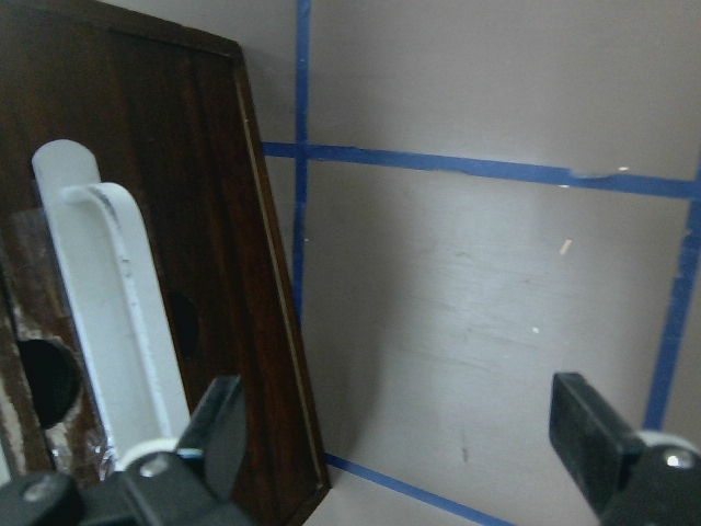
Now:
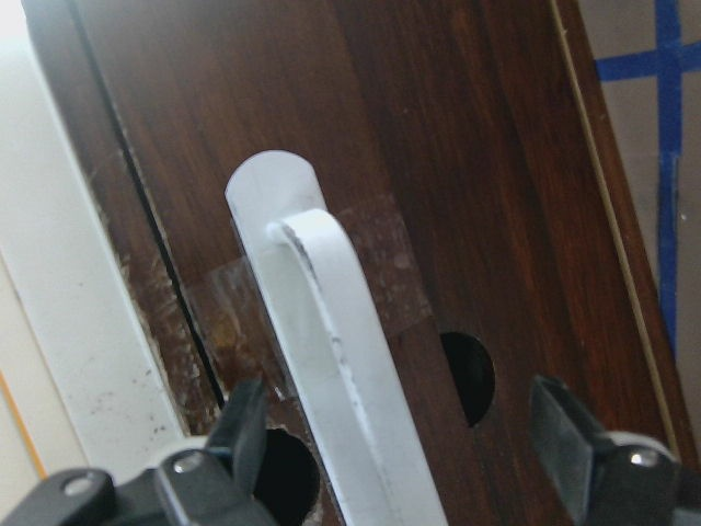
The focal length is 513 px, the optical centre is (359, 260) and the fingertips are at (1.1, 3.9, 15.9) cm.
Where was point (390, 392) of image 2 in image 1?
[156, 300]
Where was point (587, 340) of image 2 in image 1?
[254, 311]
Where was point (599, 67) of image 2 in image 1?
[264, 146]
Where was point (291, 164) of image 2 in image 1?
[81, 152]
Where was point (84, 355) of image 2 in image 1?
out of view
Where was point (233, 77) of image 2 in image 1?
[43, 84]
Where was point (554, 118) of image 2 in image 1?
[239, 170]
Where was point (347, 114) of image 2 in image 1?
[117, 130]
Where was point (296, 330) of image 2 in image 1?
[77, 265]
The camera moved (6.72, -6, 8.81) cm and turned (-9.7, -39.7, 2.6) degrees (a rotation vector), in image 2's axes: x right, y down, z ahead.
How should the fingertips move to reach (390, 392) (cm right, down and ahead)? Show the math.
Same point in image 1: (156, 300)
Lens distortion: small
Corrected for the turn = (156, 300) rotated by (9.7, 39.7, -2.6) degrees = (527, 210)
Disparity in y = 210 - 392 = -182 px
Pixels from centre = 210 - 260 = -50 px
Depth = (focal length · move down - pixels from centre · move ahead) / disparity = (513 · (-6) - (-50) · 8.81) / (-182) = (-3078 - (-440.5)) / (-182) = -2637.5 / (-182) = 14.5 cm
Right of the camera = (x - centre x) · depth / focal length = (390 - 359) · 14.5 / 513 = 0.9 cm
Down from the camera = (y - centre y) · depth / focal length = (392 - 260) · 14.5 / 513 = 3.7 cm
Offset = (right, down, depth) - fingertips = (0.9, 3.7, 14.5) - (1.1, 3.9, 15.9) = (-0.2, -0.2, -1.4) cm
Between the fingers? yes
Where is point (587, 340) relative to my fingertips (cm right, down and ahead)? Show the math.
Same point in image 1: (254, 311)
Lens distortion: small
Corrected for the turn = (254, 311) rotated by (9.7, 39.7, -2.6) degrees = (635, 217)
Disparity in y = 217 - 340 = -123 px
Pixels from centre = 217 - 260 = -43 px
Depth = (focal length · move down - pixels from centre · move ahead) / disparity = (513 · (-6) - (-43) · 8.81) / (-123) = (-3078 - (-378.83)) / (-123) = -2699.17 / (-123) = 21.9 cm
Right of the camera = (x - centre x) · depth / focal length = (587 - 359) · 21.9 / 513 = 9.7 cm
Down from the camera = (y - centre y) · depth / focal length = (340 - 260) · 21.9 / 513 = 3.4 cm
Offset = (right, down, depth) - fingertips = (9.7, 3.4, 21.9) - (1.1, 3.9, 15.9) = (8.6, -0.5, 6.0) cm
Between the fingers? no
